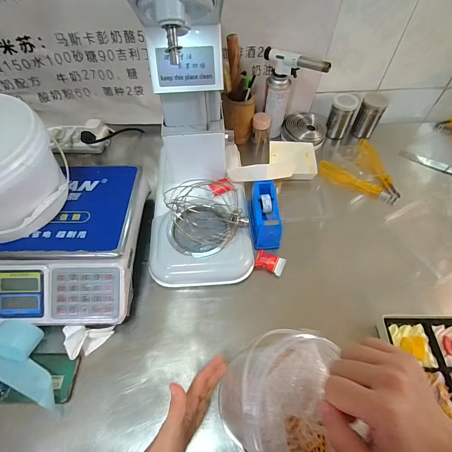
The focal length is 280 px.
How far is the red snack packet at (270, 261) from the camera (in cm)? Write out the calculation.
Opposite edges: (255, 257), (283, 268)
True span: about 6.5 cm
Apparent span = sqrt((283 - 255)^2 + (268 - 257)^2) = 30 px
Distance from the camera = focal length * true span / apparent span = 280 * 6.5 / 30 = 60.7 cm
